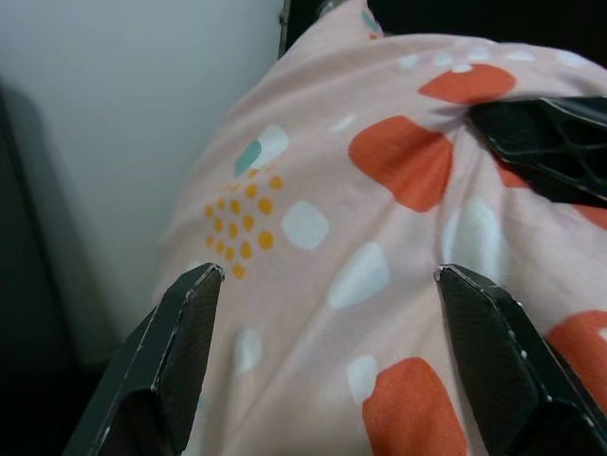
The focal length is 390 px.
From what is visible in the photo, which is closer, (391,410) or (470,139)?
(391,410)

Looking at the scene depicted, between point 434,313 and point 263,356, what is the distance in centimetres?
5.6

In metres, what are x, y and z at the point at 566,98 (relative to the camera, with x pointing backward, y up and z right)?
(-0.125, 0.041, 0.085)

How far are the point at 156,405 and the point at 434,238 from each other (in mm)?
88

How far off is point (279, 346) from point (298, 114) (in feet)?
0.337

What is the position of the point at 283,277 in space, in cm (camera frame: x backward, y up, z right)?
(-13.8, -1.8, -0.7)

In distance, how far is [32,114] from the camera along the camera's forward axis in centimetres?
56.3

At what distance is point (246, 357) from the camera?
0.131m

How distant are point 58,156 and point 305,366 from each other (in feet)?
2.123

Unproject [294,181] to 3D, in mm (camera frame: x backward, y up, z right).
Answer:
(-149, 17, -3)

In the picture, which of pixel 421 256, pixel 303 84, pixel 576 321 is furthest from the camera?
pixel 303 84

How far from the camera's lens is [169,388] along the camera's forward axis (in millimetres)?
72

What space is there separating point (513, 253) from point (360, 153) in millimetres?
59

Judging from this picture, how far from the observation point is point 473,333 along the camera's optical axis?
0.092 meters

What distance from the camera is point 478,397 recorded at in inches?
3.47

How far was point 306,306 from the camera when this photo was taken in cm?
12.8

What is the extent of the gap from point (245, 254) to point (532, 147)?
108mm

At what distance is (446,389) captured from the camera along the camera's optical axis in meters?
0.098

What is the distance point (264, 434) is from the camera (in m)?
0.107

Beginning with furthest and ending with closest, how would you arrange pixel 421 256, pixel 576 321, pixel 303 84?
1. pixel 303 84
2. pixel 421 256
3. pixel 576 321

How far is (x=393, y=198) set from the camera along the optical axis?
0.422ft

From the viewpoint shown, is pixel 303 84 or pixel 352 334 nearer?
pixel 352 334
